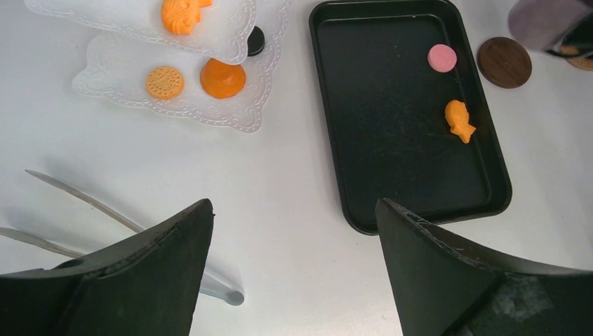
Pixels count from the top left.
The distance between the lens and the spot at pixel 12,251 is 349 millimeters.
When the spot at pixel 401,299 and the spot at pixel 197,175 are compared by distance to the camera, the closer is the spot at pixel 401,299.
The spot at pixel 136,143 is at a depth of 392 millimeters.
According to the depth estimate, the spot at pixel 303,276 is 377 millimeters from the camera.
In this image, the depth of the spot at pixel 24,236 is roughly 353 millimeters.
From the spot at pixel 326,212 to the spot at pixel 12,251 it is 377 millimeters.
